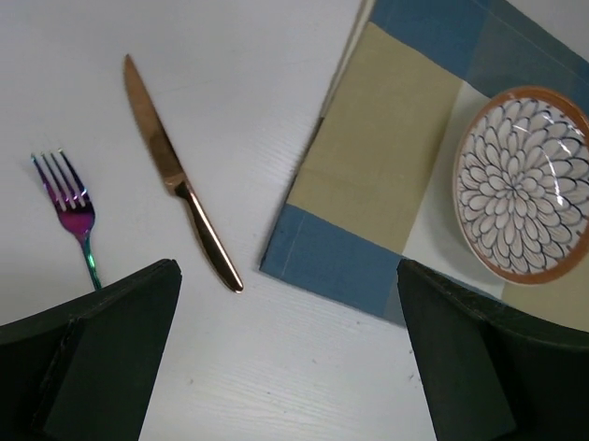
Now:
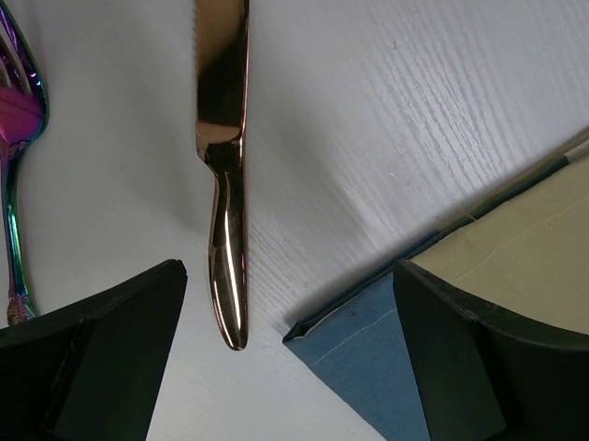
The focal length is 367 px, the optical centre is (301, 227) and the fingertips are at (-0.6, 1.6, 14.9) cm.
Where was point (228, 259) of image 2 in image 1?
[212, 237]
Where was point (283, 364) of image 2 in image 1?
[269, 290]
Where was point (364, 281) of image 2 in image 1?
[277, 215]
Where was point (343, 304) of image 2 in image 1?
[274, 229]
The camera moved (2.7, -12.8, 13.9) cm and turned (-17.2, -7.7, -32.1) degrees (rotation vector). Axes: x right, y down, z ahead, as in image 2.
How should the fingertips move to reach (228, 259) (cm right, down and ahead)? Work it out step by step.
Match in image 1: (212, 237)
Lens distortion: small
Without the rotation = (212, 237) rotated by (17.2, 7.7, 32.1) degrees = (297, 93)
Parallax in y = 93 - 259 = -166 px
Pixels from centre = 93 - 227 = -134 px
Depth = (focal length * move down - pixels from centre * move ahead) / parallax = (367 * (-12.8) - (-134) * 13.9) / (-166) = (-4697.6 - (-1862.6)) / (-166) = -2835 / (-166) = 17.1 cm
Right of the camera = (x - centre x) * depth / focal length = (228 - 301) * 17.1 / 367 = -3.4 cm
Down from the camera = (y - centre y) * depth / focal length = (259 - 227) * 17.1 / 367 = 1.5 cm
Offset = (right, down, depth) - fingertips = (-3.4, 1.5, 17.1) - (-0.6, 1.6, 14.9) = (-2.8, -0.1, 2.2) cm
Between the fingers? maybe
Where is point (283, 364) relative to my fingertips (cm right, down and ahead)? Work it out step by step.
Match in image 1: (269, 290)
Lens distortion: small
Without the rotation = (269, 290) rotated by (17.2, 7.7, 32.1) degrees = (318, 171)
Parallax in y = 171 - 364 = -193 px
Pixels from centre = 171 - 227 = -56 px
Depth = (focal length * move down - pixels from centre * move ahead) / parallax = (367 * (-12.8) - (-56) * 13.9) / (-193) = (-4697.6 - (-778.4)) / (-193) = -3919.2 / (-193) = 20.3 cm
Right of the camera = (x - centre x) * depth / focal length = (283 - 301) * 20.3 / 367 = -1.0 cm
Down from the camera = (y - centre y) * depth / focal length = (364 - 227) * 20.3 / 367 = 7.6 cm
Offset = (right, down, depth) - fingertips = (-1.0, 7.6, 20.3) - (-0.6, 1.6, 14.9) = (-0.4, 6.0, 5.4) cm
Between the fingers? no
